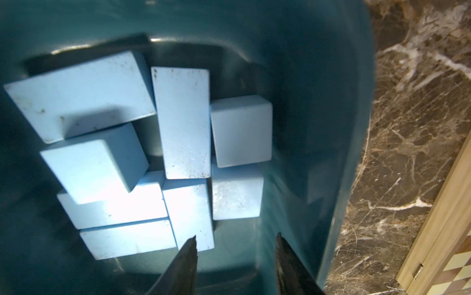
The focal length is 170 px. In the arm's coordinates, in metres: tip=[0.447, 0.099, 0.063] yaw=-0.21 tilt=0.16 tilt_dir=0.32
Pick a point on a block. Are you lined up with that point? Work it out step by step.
Block: at (85, 97)
Going straight down, the gripper lands at: (227, 197)
Offset right in the picture ≈ -0.070 m
Offset up in the picture ≈ 0.075 m
Picture right, in the arm's axes = (cos(yaw), sin(yaw)) = (cos(-0.21), sin(-0.21)) = (0.978, -0.208)
Picture up, in the arm's axes = (-sin(yaw), cos(yaw)) = (0.208, 0.978)
Move = offset right × picture right + offset up × picture up = -0.070 × (0.978, -0.208) + 0.075 × (0.208, 0.978) = (-0.053, 0.088) m
Goal = tip + move = (0.447, 0.099) + (-0.053, 0.088) = (0.394, 0.187) m
Length of the move = √((-0.053)² + 0.088²) = 0.103 m
Lined up (within 0.02 m)? 0.103 ≥ 0.02, so no
